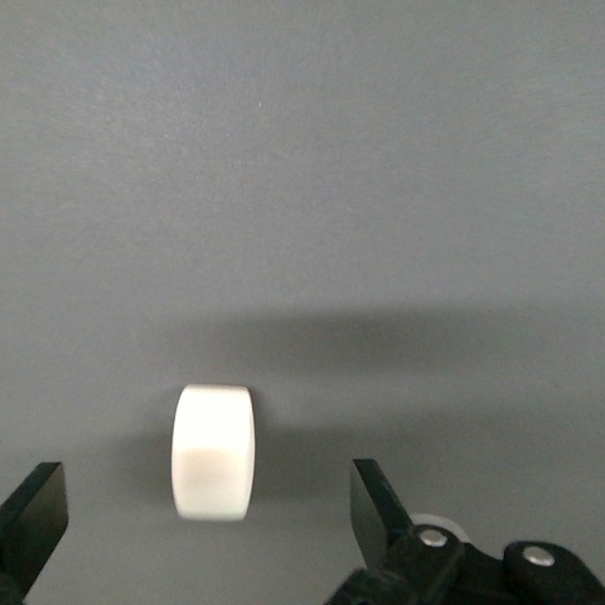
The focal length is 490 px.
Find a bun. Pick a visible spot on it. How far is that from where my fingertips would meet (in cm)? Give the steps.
Where the fingertips would meet: at (210, 492), depth ~ 16.4 cm
Bun: at (212, 435), depth ~ 21.8 cm
Ahead = object depth - fingertip depth = 21.8 - 16.4 = 5.4 cm
Right of the fingertips ~ -0.2 cm
Down from the fingertips ~ -0.5 cm
Distance = sqrt(ahead**2 + right**2 + down**2) = sqrt(5.4**2 + (-0.2)**2 + (-0.5)**2) = 5.4 cm
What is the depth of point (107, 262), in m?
0.232
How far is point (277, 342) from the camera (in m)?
0.237
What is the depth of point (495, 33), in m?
0.213
